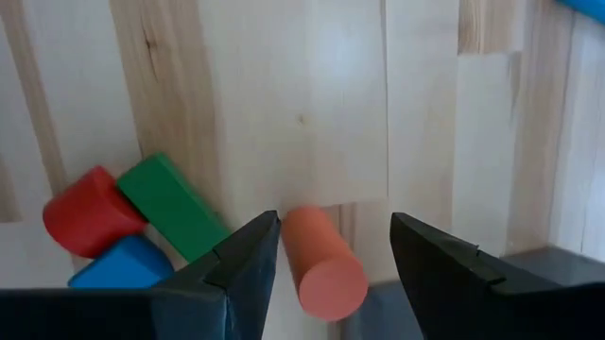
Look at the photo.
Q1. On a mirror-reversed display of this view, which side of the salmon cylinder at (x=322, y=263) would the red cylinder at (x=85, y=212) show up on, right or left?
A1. right

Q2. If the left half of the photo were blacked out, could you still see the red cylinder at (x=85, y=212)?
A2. no

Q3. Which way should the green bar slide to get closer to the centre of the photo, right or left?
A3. right

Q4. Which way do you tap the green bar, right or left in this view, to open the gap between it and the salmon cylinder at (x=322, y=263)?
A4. left

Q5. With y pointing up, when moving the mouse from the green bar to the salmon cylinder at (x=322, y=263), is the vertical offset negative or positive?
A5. negative

